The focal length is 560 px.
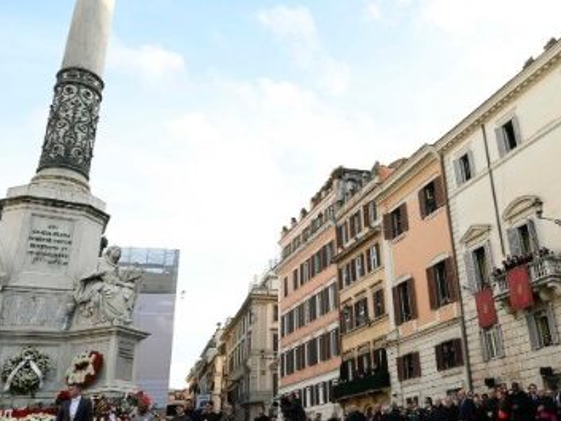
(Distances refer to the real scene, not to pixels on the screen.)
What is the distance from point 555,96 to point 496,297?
7536 millimetres

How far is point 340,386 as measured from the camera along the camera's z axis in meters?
28.5

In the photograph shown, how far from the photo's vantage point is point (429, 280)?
930 inches

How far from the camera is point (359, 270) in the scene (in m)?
30.6

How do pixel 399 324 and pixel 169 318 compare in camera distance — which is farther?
pixel 169 318

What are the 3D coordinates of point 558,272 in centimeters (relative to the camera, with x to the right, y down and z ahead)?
(886, 197, 1696)

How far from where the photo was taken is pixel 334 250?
113 feet

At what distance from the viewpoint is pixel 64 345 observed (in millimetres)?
12788

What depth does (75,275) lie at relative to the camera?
13.8 meters

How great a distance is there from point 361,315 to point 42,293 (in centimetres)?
1922

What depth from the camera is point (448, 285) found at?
883 inches

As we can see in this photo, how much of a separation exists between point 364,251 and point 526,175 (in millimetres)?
12016

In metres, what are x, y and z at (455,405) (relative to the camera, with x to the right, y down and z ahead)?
(4.92, 5.46, 15.24)

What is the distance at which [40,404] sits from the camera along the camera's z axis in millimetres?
11892

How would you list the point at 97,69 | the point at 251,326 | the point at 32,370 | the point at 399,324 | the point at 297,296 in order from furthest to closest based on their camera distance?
the point at 251,326 → the point at 297,296 → the point at 399,324 → the point at 97,69 → the point at 32,370

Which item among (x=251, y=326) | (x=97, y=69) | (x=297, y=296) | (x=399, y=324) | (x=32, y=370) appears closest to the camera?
(x=32, y=370)

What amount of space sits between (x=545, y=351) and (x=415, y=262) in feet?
27.4

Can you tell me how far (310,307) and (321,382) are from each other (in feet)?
16.8

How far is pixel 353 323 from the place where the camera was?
3024 cm

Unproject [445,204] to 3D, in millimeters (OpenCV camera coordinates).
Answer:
(7218, -276, 23591)

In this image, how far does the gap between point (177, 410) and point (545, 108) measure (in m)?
15.8

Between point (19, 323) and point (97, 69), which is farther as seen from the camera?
point (97, 69)

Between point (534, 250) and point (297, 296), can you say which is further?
point (297, 296)
